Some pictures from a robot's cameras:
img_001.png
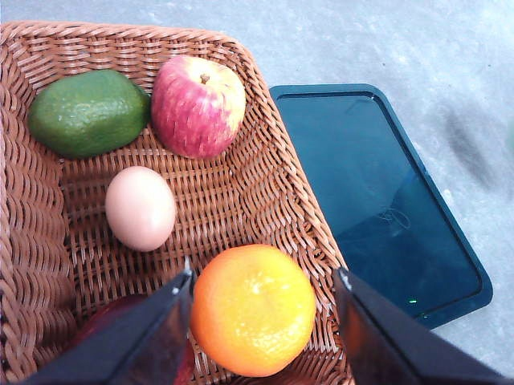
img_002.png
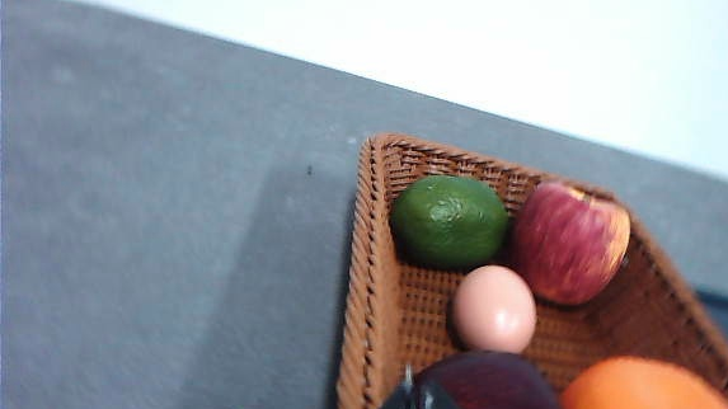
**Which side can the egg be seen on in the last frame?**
right

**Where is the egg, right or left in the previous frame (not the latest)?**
left

